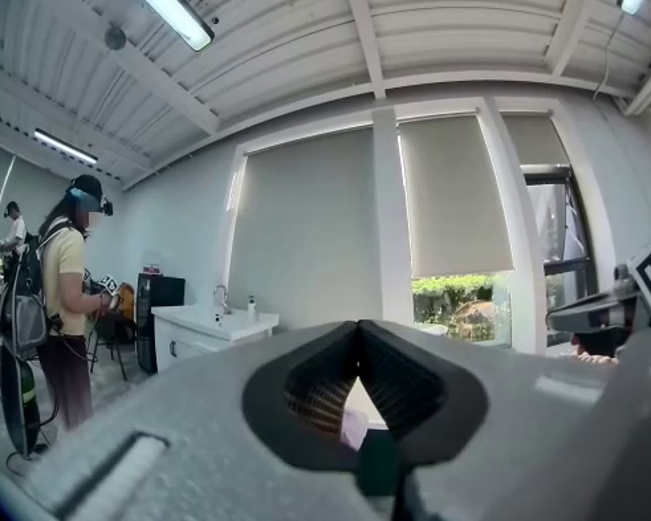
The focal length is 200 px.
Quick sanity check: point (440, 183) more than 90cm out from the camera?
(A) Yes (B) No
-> (A)
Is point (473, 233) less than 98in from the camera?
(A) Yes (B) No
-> (A)
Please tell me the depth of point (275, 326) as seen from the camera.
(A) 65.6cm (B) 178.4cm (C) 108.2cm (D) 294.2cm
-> (B)
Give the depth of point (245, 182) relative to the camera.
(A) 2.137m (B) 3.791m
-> (A)
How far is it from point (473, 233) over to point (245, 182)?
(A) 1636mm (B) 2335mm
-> (B)
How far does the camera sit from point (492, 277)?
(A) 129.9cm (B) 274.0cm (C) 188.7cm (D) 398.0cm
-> (A)
